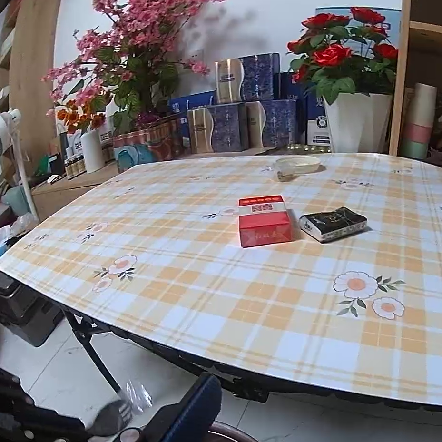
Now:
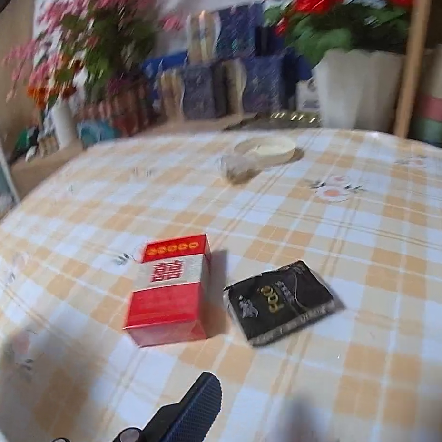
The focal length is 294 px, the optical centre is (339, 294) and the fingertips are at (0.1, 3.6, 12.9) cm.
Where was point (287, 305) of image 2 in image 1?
[342, 220]
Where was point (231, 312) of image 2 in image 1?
[309, 224]
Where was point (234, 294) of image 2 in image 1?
[309, 217]
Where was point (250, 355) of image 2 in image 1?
[320, 246]
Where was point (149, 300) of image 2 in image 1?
[253, 219]
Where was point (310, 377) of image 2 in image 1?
[359, 253]
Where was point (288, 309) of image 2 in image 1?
[342, 221]
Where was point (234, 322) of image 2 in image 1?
[310, 229]
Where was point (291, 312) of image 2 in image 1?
[345, 223]
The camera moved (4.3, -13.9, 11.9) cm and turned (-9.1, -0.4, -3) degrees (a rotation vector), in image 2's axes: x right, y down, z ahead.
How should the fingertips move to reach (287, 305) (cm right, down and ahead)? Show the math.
In image 1: (342, 220)
Lens distortion: small
Without the rotation = (342, 220) rotated by (9.1, 0.4, 3) degrees = (350, 168)
Disparity in y = 168 - 305 = -137 px
Pixels from centre = 168 - 294 = -126 px
Depth = (focal length * move down - pixels from centre * move ahead) / disparity = (294 * (-13.9) - (-126) * 11.9) / (-137) = (-4086.6 - (-1499.4)) / (-137) = -2587.2 / (-137) = 18.9 cm
Right of the camera = (x - centre x) * depth / focal length = (287 - 339) * 18.9 / 294 = -3.3 cm
Down from the camera = (y - centre y) * depth / focal length = (305 - 294) * 18.9 / 294 = 0.7 cm
Offset = (right, down, depth) - fingertips = (-3.3, 0.7, 18.9) - (0.1, 3.6, 12.9) = (-3.4, -2.9, 6.0) cm
Would the fingertips close on that exact spot? no
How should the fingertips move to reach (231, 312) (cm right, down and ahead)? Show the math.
In image 1: (309, 224)
Lens distortion: small
Without the rotation = (309, 224) rotated by (9.1, 0.4, 3) degrees = (315, 171)
Disparity in y = 171 - 312 = -141 px
Pixels from centre = 171 - 294 = -123 px
Depth = (focal length * move down - pixels from centre * move ahead) / disparity = (294 * (-13.9) - (-123) * 11.9) / (-141) = (-4086.6 - (-1463.7)) / (-141) = -2622.9 / (-141) = 18.6 cm
Right of the camera ≈ -7.2 cm
Down from the camera ≈ 1.3 cm
Offset = (right, down, depth) - fingertips = (-7.2, 1.3, 18.6) - (0.1, 3.6, 12.9) = (-7.3, -2.3, 5.7) cm
Would the fingertips close on that exact spot? no
